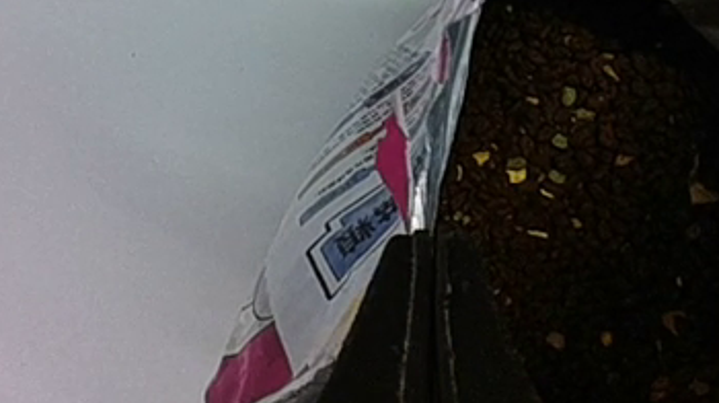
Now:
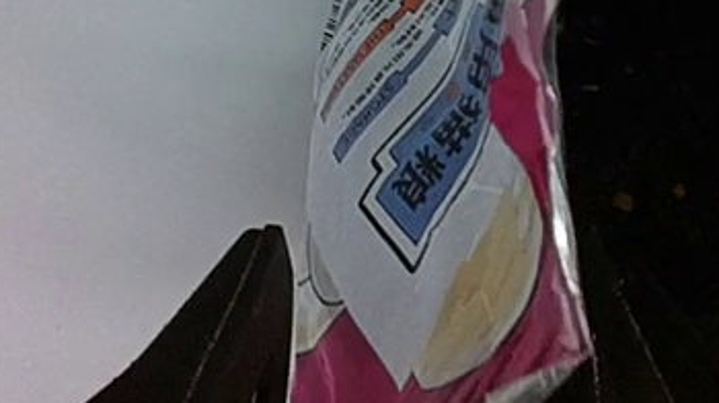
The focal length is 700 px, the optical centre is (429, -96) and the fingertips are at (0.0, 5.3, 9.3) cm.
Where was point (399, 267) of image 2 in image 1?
[321, 295]
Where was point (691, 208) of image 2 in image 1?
[613, 354]
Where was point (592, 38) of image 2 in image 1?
[548, 191]
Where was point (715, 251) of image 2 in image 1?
[628, 394]
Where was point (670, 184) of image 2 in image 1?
[599, 330]
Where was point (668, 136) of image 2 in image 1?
[599, 286]
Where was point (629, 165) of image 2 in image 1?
[566, 309]
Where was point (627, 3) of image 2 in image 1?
[581, 164]
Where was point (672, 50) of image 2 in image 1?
[614, 210]
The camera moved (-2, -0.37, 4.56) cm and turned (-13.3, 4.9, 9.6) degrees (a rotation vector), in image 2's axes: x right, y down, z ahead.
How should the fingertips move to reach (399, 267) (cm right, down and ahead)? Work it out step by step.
Same point in image 1: (321, 295)
Lens distortion: too large to triangulate
Depth ≈ 9.1 cm
Right of the camera ≈ -0.4 cm
Down from the camera ≈ 5.2 cm
Offset = (right, down, depth) - fingertips = (-0.4, 5.2, 9.1) - (0.0, 5.3, 9.3) = (-0.4, -0.1, -0.2) cm
Would closing now pinch that exact spot? yes
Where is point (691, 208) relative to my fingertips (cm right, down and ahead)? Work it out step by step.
Same point in image 1: (613, 354)
Lens distortion: too large to triangulate
Depth ≈ 23.5 cm
Right of the camera ≈ 9.9 cm
Down from the camera ≈ 11.5 cm
Offset = (right, down, depth) - fingertips = (9.9, 11.5, 23.5) - (0.0, 5.3, 9.3) = (9.9, 6.2, 14.2) cm
Would closing now pinch that exact spot? no
